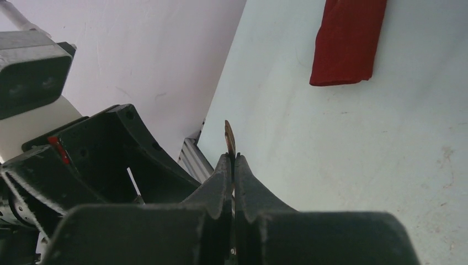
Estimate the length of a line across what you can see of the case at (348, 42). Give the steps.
Actual size ≈ 8.4 cm
Endpoints: (317, 36), (376, 48)
Size in the image = sqrt((376 - 317)^2 + (48 - 36)^2) = 60 px
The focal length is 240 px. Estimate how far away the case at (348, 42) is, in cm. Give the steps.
Distance from the camera = focal length * actual size / size in the image = 240 * 8.4 / 60 = 33.6 cm
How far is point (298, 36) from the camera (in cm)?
42.2
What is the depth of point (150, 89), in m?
0.65
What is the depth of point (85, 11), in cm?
50.7
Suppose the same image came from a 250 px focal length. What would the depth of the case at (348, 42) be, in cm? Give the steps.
Distance from the camera = focal length * actual size / size in the image = 250 * 8.4 / 60 = 35.0 cm
